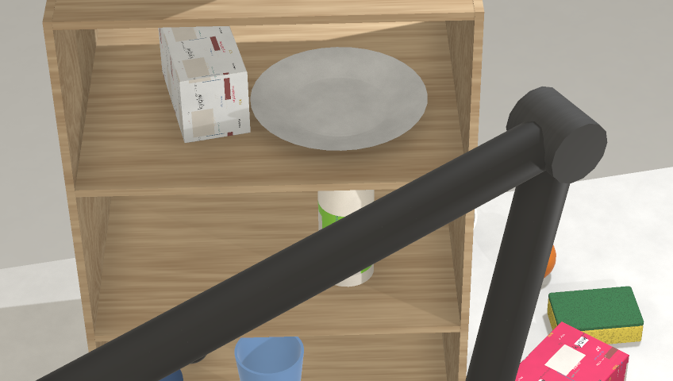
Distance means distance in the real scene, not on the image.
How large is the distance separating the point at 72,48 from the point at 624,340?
77.4 cm

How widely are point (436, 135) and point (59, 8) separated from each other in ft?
1.316

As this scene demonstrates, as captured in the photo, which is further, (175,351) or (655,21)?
(655,21)

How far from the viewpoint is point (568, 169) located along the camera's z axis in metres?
1.398

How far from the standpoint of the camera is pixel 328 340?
2.050m

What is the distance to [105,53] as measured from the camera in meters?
1.843

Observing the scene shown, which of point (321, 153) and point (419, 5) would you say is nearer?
point (419, 5)

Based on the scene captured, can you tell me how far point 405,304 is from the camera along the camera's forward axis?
181.3 cm

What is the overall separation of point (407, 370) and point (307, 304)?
24.1 centimetres

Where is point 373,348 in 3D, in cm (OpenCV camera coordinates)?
(4.4, 18.6, 203.8)

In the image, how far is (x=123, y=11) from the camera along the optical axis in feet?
5.096

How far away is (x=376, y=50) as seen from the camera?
184.2 centimetres

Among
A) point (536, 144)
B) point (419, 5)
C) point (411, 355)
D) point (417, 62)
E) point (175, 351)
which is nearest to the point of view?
point (175, 351)

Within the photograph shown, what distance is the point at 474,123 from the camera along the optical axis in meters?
1.623

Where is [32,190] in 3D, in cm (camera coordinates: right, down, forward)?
(-62.2, -0.1, 353.2)

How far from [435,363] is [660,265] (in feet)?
1.122

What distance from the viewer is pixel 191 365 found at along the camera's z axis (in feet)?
6.624
